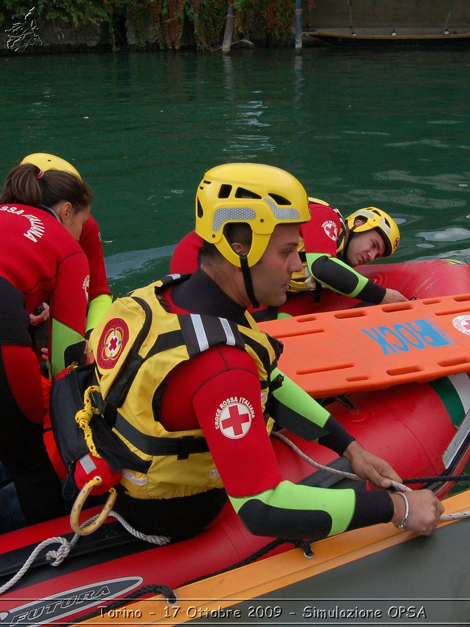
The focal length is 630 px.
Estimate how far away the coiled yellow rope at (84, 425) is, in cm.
188.3
